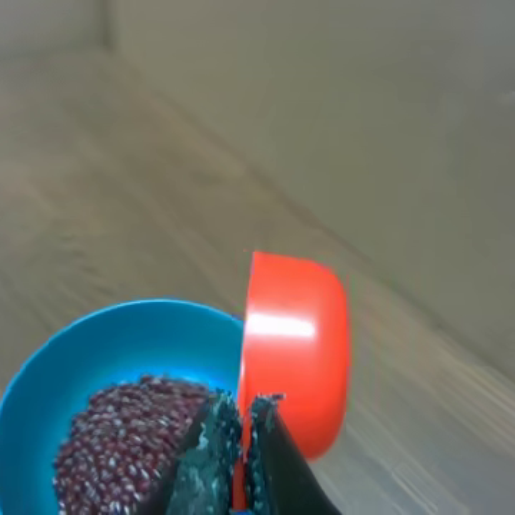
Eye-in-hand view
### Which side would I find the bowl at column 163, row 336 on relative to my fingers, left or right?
Left

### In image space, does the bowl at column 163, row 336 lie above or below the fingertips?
Above

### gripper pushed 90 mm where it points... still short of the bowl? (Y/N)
Y

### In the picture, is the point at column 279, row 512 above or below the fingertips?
Below

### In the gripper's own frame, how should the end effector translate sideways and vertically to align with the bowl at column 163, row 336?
64 mm left, then 122 mm down

